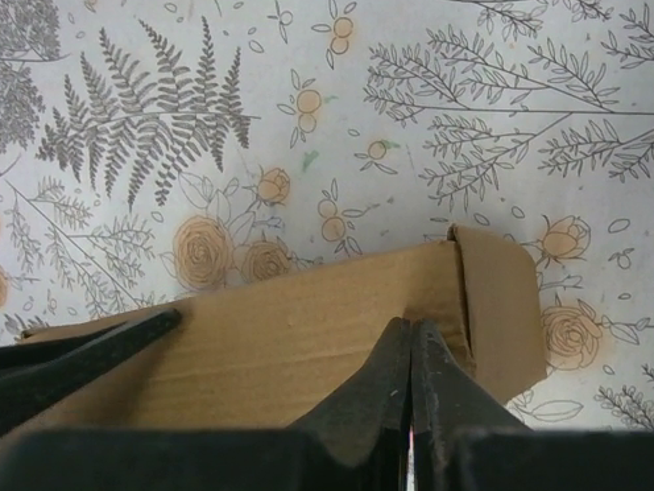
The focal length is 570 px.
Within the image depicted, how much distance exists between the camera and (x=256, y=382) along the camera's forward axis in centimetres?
17.3

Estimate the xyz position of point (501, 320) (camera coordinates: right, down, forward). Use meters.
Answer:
(0.055, 0.023, 0.173)

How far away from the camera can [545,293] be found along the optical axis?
8.69 inches

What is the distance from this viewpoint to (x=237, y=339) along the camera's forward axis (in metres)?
0.179

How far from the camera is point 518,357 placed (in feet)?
0.608

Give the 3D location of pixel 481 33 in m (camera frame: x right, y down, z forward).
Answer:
(0.064, -0.087, 0.230)

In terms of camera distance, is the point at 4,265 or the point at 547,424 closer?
the point at 547,424

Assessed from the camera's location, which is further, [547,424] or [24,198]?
[24,198]

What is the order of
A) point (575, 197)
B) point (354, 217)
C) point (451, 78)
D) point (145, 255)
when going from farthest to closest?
point (145, 255)
point (354, 217)
point (451, 78)
point (575, 197)

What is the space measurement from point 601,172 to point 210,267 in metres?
0.198

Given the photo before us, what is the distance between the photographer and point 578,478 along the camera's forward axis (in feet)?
0.096

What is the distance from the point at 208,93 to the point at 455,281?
0.203m

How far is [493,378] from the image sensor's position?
15.9cm

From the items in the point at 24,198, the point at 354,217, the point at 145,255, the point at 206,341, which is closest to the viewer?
the point at 206,341

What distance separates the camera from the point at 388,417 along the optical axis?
82 mm

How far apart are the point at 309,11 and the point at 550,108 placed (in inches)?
4.84

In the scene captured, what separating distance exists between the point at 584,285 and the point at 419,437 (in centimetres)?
16.5

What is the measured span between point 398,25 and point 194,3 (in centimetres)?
11.6

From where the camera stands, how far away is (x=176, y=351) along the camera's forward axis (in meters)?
0.192

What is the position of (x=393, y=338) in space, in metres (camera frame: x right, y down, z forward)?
(0.015, 0.020, 0.124)

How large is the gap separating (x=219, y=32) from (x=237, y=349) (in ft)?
0.606

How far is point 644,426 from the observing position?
20.3 centimetres

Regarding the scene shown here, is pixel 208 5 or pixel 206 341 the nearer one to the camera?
pixel 206 341
